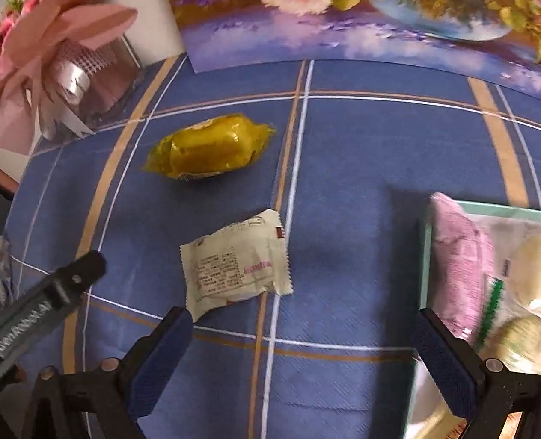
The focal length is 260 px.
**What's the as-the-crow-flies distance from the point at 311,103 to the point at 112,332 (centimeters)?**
The segment joining the point at 311,103 and the point at 112,332 has a length of 28.9 cm.

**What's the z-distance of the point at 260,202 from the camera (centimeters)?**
The estimated depth of the point at 260,202 from the camera is 20.7 cm.

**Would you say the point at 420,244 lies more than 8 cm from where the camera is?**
yes

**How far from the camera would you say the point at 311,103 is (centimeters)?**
The camera sees the point at 311,103 at a depth of 23.7 cm.

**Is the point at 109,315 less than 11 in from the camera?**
yes

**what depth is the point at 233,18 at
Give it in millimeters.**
Along the camera's viewing axis, the point at 233,18 is 235 mm out.

